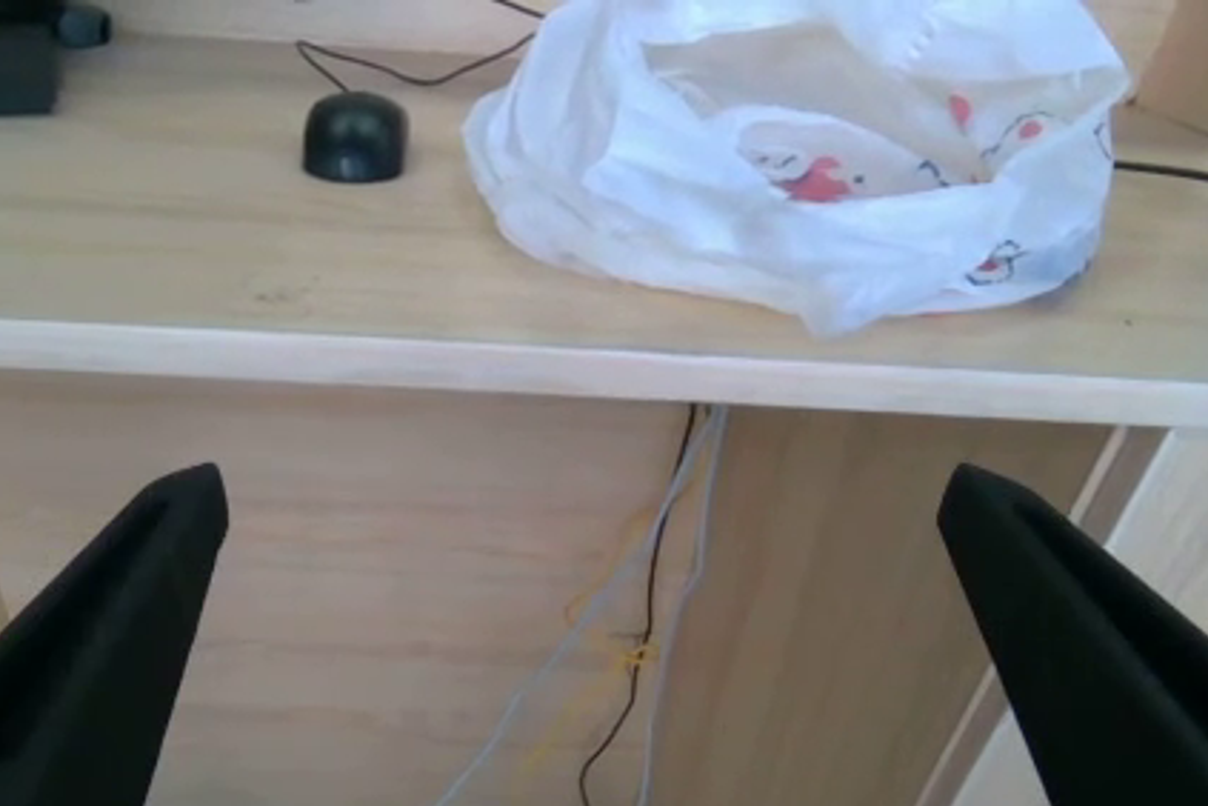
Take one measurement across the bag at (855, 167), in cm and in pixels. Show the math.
Real span ~ 27.7 cm
Opposite edges: (472, 167), (1109, 167)
Span in pixels = 1109 - 472 = 637 px
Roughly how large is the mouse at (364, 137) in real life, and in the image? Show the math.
Real span ~ 4.7 cm
Opposite edges: (306, 137), (406, 137)
Span in pixels = 406 - 306 = 100 px
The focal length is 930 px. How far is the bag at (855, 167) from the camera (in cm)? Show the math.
Distance = focal length * real span / span in pixels = 930 * 27.7 / 637 = 40.4 cm
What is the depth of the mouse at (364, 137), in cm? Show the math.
Distance = focal length * real span / span in pixels = 930 * 4.7 / 100 = 43.7 cm
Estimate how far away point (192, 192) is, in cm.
41.9
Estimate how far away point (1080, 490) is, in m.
0.38
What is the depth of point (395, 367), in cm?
32.8
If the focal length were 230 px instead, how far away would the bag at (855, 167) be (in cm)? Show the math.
Distance = focal length * real span / span in pixels = 230 * 27.7 / 637 = 10.0 cm
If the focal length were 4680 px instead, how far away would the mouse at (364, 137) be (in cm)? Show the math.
Distance = focal length * real span / span in pixels = 4680 * 4.7 / 100 = 220.0 cm
